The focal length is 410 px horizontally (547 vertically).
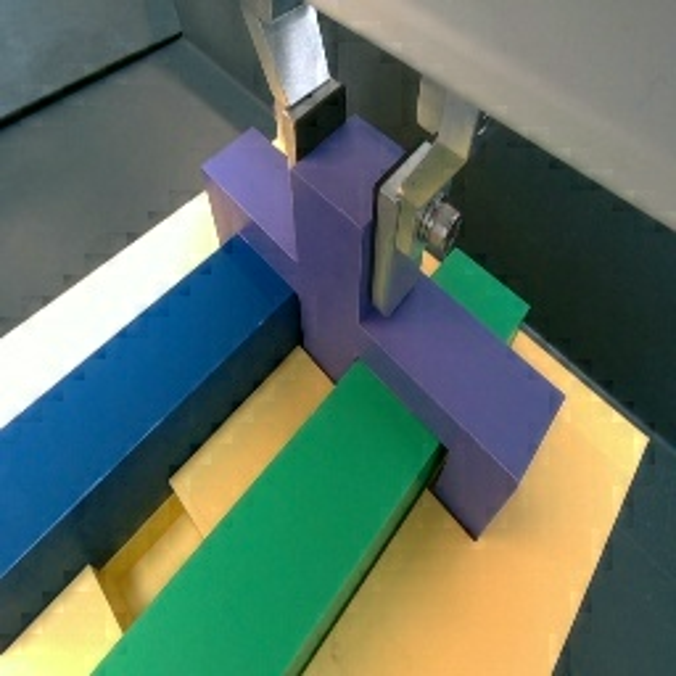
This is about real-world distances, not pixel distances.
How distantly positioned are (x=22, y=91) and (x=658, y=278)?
0.48m

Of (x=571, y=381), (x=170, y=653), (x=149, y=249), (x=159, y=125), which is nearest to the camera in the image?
(x=170, y=653)

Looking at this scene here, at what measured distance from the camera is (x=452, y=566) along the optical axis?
149 mm

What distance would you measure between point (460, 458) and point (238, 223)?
0.11 metres

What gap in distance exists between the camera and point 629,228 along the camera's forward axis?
212 mm

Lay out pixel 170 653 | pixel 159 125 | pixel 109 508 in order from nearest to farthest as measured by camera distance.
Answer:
1. pixel 170 653
2. pixel 109 508
3. pixel 159 125

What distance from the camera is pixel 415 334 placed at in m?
0.14

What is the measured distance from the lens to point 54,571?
0.444ft

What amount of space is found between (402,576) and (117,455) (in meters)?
0.10

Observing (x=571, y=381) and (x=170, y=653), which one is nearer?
(x=170, y=653)

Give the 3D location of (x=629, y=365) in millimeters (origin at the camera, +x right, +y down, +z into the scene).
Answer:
(171, 12, 233)

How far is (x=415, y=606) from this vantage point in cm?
14.3

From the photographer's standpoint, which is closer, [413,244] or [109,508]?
[413,244]

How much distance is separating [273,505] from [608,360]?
214 millimetres

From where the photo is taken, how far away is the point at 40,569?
13.0cm

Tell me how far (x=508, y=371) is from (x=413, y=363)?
0.100 ft

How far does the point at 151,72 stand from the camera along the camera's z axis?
15.57 inches

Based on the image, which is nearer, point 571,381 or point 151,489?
point 151,489

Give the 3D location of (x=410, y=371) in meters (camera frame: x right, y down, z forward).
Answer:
(0.026, 0.008, 0.133)

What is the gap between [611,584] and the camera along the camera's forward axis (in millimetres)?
198

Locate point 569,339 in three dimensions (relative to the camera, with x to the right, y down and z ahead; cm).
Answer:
(14.7, 0.1, 25.2)

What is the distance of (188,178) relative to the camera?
12.83 inches

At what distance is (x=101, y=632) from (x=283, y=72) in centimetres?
14.7
